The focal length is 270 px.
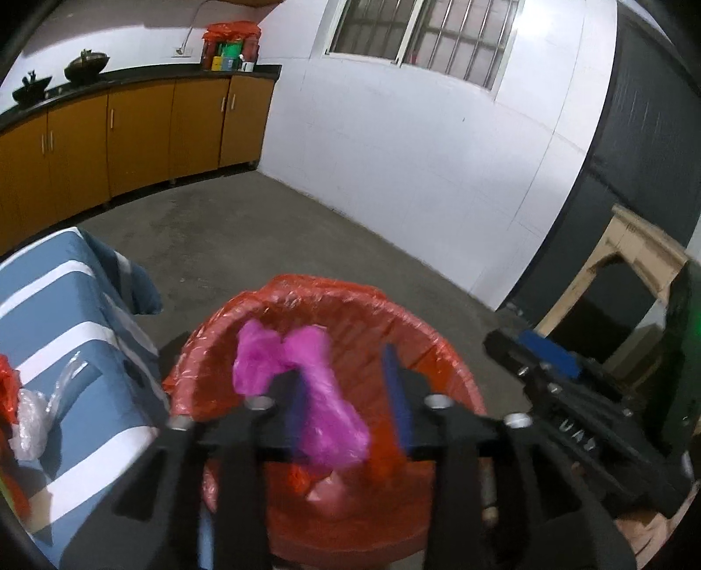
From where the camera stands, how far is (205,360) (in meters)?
0.197

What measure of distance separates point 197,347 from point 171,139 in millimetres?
1629

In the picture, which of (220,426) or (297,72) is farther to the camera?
(297,72)

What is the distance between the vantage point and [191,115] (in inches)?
45.79

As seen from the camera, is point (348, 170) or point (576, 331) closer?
point (576, 331)

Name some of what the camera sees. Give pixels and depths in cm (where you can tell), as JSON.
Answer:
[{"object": "crumpled pink plastic bag", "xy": [324, 412]}, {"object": "round basket", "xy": [316, 285], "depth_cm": 29.8}]

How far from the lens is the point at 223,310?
9.56 inches

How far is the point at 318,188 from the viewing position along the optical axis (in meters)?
1.642

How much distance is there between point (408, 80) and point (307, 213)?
3.129ft

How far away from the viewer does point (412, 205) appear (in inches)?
52.59

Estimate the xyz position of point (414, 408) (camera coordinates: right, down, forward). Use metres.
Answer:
(0.020, 0.038, 0.077)

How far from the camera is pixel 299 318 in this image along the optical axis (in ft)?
0.962

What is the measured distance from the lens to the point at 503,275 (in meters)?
1.186

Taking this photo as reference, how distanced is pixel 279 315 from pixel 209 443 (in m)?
0.218

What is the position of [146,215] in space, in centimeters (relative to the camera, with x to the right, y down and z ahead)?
(-110.4, -38.8, 111.6)

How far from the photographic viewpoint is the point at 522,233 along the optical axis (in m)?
1.048

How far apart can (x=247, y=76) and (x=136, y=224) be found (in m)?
1.158

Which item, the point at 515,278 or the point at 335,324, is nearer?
the point at 335,324
